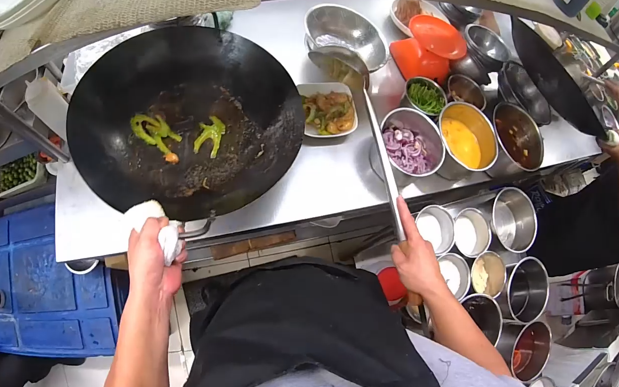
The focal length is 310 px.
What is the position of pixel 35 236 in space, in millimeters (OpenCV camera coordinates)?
(-1080, 164, 855)

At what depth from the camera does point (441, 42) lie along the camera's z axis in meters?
0.707

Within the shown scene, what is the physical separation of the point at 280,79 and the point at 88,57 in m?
0.655

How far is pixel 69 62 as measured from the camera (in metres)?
0.645

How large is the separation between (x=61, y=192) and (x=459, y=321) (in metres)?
0.939

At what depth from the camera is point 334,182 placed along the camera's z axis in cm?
77.7

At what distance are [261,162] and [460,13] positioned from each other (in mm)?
920

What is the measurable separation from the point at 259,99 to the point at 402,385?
0.571 metres

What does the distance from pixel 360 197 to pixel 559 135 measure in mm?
810

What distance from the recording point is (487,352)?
36.7cm

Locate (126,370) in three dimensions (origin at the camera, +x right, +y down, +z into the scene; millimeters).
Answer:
(-223, 221, 288)

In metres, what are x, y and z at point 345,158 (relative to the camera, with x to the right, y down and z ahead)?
(0.090, -0.088, 0.769)

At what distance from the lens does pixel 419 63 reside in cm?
77.4

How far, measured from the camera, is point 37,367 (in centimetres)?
85.8

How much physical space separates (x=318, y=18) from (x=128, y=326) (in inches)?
31.72

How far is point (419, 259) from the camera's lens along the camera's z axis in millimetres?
463

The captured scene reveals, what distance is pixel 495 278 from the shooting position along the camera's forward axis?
0.776 meters

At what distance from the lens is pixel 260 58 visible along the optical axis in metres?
0.610
